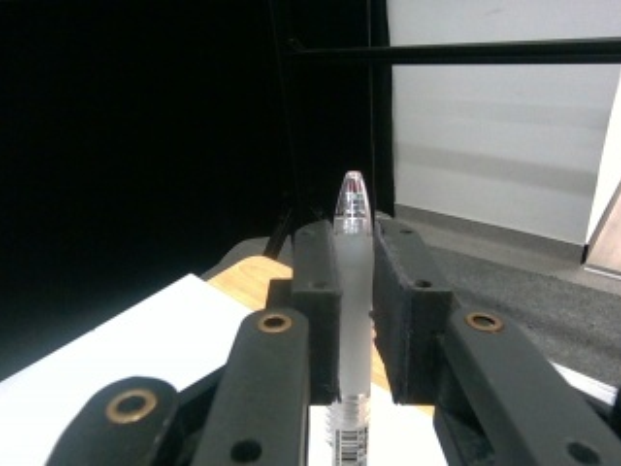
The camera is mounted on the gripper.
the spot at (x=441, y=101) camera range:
150.7 cm
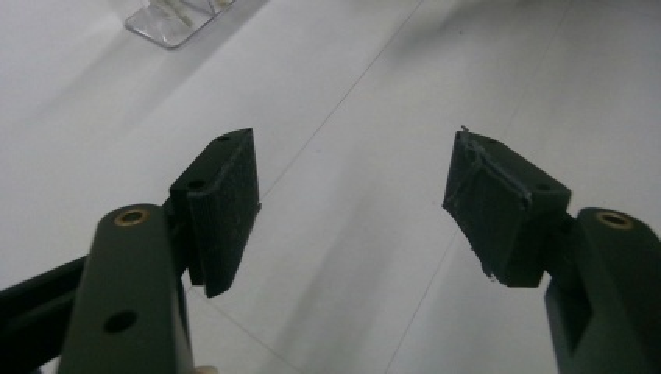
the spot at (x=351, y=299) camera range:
15.2 cm
